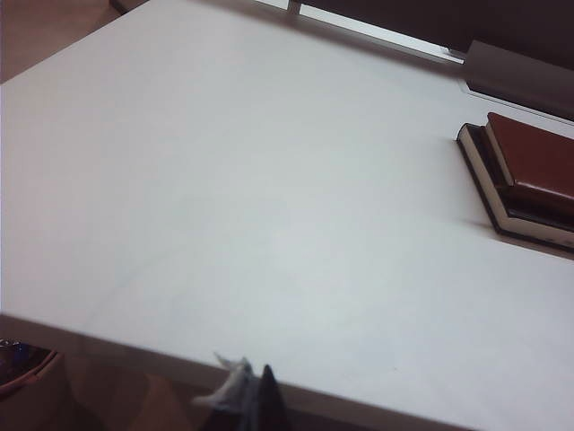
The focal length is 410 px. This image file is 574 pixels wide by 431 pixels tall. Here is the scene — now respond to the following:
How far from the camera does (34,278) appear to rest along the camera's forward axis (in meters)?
0.23

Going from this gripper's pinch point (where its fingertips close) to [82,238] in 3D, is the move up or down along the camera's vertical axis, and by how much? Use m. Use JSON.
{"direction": "up", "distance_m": 0.024}

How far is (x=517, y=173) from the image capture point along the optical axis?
370 mm

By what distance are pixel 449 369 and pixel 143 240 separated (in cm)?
20.8

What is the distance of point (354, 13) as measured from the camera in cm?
70.7

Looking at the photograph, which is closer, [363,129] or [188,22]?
[363,129]

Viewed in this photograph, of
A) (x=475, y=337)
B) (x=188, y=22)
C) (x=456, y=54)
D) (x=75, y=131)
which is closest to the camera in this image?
(x=475, y=337)

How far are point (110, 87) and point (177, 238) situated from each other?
21.0cm

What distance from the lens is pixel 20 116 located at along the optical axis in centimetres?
33.0

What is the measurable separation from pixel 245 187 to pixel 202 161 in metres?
0.04

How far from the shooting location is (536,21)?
2.205 feet

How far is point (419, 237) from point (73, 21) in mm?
3070

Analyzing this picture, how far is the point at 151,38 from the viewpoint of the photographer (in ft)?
1.66

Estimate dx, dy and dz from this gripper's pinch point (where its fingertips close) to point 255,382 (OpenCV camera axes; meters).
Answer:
(-0.011, 0.049, 0.119)

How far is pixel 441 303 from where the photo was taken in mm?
288

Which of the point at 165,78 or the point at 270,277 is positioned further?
the point at 165,78

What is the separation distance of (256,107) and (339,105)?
0.11 metres

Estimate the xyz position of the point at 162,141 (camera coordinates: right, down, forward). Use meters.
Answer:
(-0.114, -0.065, 0.351)

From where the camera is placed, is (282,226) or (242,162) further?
(242,162)

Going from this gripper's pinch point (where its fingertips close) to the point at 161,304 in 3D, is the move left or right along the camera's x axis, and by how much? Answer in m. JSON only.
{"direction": "left", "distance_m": 0.067}

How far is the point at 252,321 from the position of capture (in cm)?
24.0

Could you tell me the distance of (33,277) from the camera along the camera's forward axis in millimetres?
228

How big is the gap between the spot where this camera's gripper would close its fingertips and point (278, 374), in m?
0.13

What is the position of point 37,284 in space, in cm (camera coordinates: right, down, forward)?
(-14.2, 3.7, 22.5)

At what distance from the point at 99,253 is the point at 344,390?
16.6 cm

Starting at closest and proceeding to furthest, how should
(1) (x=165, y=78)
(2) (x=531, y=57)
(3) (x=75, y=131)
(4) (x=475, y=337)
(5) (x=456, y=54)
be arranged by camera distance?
(4) (x=475, y=337)
(3) (x=75, y=131)
(1) (x=165, y=78)
(2) (x=531, y=57)
(5) (x=456, y=54)

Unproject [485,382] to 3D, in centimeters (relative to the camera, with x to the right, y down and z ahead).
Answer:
(11.5, 10.1, 24.8)
